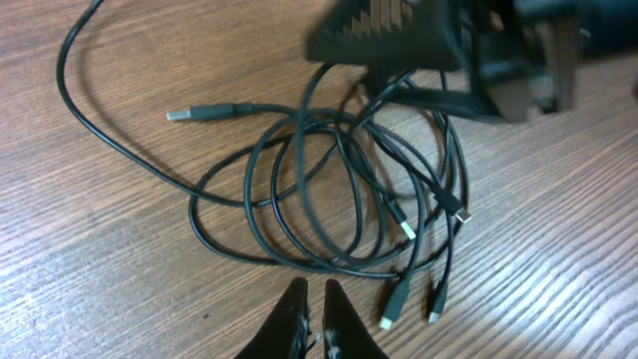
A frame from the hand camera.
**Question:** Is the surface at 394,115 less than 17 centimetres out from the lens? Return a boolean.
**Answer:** False

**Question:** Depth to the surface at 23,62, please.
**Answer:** About 18.0 centimetres

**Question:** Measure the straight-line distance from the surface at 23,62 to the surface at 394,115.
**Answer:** About 22.8 centimetres

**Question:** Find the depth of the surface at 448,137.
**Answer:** About 24.3 centimetres

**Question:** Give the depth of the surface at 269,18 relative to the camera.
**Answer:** About 22.4 centimetres

